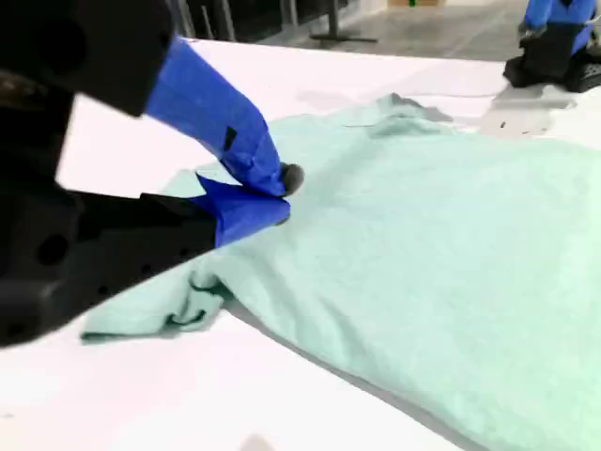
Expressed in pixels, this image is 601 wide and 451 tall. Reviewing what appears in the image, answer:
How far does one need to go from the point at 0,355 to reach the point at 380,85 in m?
0.364

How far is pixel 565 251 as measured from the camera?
20.1cm

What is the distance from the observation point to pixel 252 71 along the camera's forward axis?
47.3 cm

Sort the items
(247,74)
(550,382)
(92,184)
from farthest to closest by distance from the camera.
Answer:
(247,74), (92,184), (550,382)

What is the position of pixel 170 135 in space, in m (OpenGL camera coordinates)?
(-0.131, 0.078, -0.353)

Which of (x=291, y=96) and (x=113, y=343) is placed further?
(x=291, y=96)

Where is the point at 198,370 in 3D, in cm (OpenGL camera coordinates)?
(-5.1, -7.0, -16.9)

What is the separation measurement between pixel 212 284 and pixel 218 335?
30mm

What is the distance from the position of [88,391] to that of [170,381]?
0.033m

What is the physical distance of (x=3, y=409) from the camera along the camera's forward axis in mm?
165

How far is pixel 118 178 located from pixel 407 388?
0.256m

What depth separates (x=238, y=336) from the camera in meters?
0.180

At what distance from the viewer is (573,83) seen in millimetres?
341

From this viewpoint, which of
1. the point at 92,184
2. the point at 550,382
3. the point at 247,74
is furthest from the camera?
the point at 247,74

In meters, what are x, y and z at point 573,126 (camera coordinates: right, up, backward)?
(0.183, 0.073, -0.300)

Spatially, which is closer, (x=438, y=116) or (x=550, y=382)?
(x=550, y=382)

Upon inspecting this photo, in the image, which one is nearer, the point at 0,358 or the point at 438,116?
the point at 0,358

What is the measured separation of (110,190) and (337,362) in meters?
0.217

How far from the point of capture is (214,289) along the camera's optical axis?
0.200 m

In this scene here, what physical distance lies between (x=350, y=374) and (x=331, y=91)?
0.315 meters

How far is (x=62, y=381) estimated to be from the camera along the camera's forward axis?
17.2 centimetres

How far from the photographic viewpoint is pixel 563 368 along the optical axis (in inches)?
6.02

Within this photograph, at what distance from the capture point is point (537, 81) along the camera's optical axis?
1.167 ft
